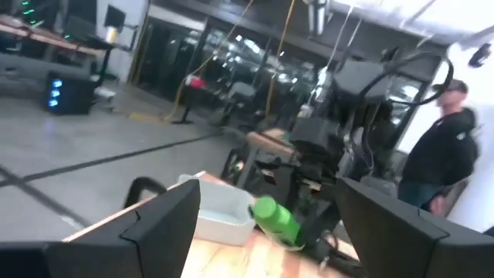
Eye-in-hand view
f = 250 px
Q: Under 7.6cm from my fingertips to the green bottle?
(1) No (2) Yes
A: (1) No
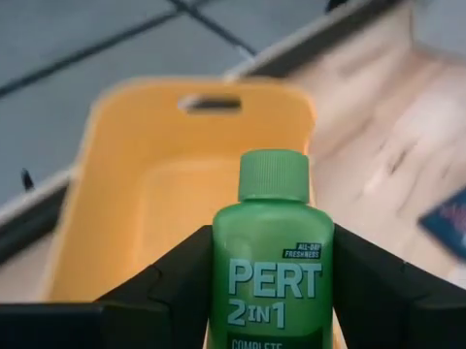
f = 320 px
Q: Under 6.8cm from my fingertips to the yellow bin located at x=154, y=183?
(1) Yes (2) No
A: (2) No
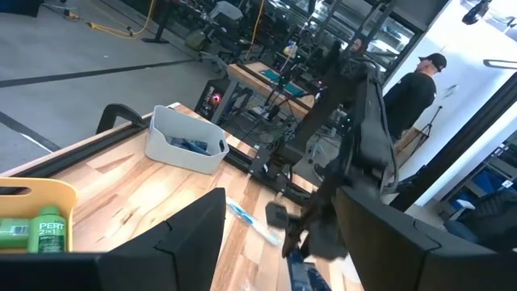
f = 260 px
Q: Under 20cm from my fingertips to the green bottle located at x=47, y=225?
(1) Yes (2) No
A: (2) No
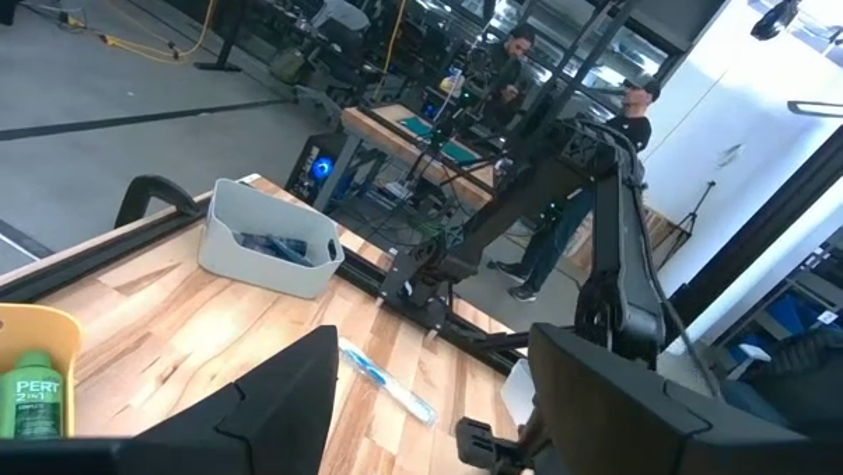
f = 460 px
Q: Under 50cm from my fingertips to the yellow bin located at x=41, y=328?
(1) Yes (2) No
A: (1) Yes
